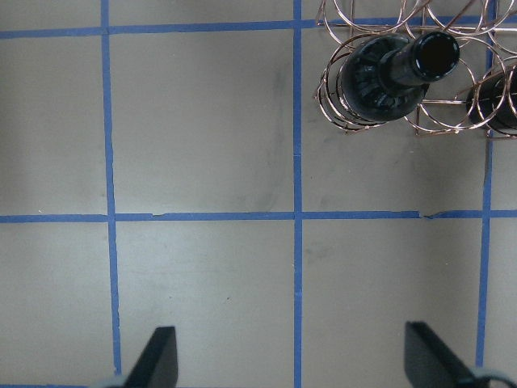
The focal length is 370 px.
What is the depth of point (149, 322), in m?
0.50
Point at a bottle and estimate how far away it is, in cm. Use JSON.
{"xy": [388, 73], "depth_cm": 26.6}
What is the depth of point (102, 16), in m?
0.47
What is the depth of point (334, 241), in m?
0.48
